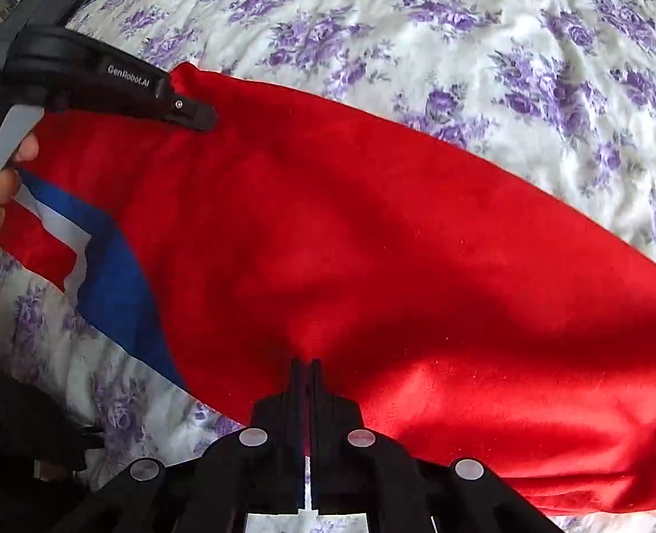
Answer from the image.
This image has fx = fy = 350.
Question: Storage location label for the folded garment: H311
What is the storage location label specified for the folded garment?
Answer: The specified storage location label is H311.

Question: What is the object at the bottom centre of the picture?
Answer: It is a black gripper with two narrow jaws and round grey discs on its arms.

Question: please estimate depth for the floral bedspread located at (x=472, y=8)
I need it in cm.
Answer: 17.5

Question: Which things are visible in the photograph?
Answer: The photograph shows a red cloth item with blue and white bands, a white fabric with purple flowers, black gripper devices and part of a person's hand.

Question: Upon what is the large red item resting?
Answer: On a floral fabric.

